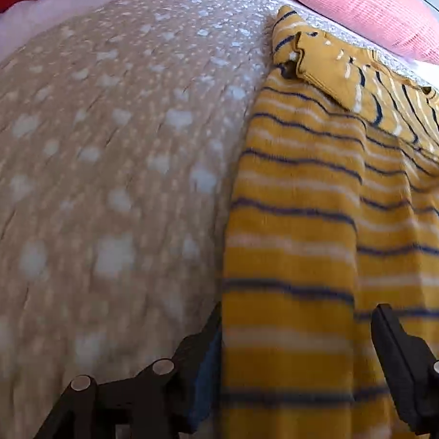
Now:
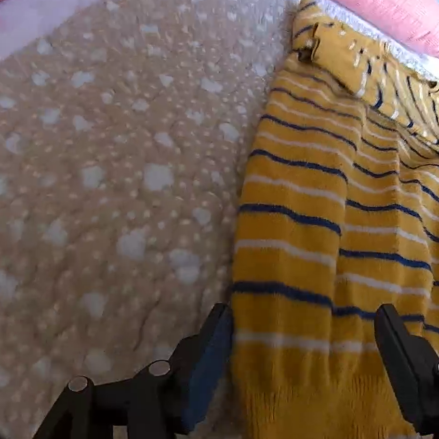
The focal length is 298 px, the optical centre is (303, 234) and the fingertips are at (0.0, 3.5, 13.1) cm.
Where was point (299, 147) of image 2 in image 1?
[292, 188]
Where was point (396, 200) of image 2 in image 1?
[414, 238]
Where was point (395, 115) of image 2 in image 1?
[398, 130]
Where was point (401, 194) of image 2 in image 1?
[418, 230]
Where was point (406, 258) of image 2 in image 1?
[433, 310]
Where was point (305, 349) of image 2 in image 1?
out of view
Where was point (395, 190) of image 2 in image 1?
[410, 225]
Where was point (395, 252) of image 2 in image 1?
[420, 306]
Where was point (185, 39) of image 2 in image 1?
[147, 63]
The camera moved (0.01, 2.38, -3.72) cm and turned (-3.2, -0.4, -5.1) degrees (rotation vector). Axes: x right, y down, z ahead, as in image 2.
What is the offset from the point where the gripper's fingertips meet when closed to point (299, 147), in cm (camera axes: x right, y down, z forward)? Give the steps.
Match in image 1: (292, 188)
Lens distortion: too large to triangulate
Depth ≈ 18.7 cm
Right of the camera ≈ -0.2 cm
Down from the camera ≈ -5.7 cm
Offset = (right, down, depth) - fingertips = (-0.2, -5.7, 18.7) - (0.0, 3.5, 13.1) = (-0.2, -9.2, 5.6) cm
Would the fingertips close on that exact spot? no
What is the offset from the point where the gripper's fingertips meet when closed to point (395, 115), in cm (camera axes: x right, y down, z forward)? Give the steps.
Match in image 1: (398, 130)
Lens distortion: too large to triangulate
Depth ≈ 28.4 cm
Right of the camera ≈ 9.7 cm
Down from the camera ≈ -12.5 cm
Offset = (right, down, depth) - fingertips = (9.7, -12.5, 28.4) - (0.0, 3.5, 13.1) = (9.7, -16.0, 15.3) cm
Would the fingertips close on that exact spot? no
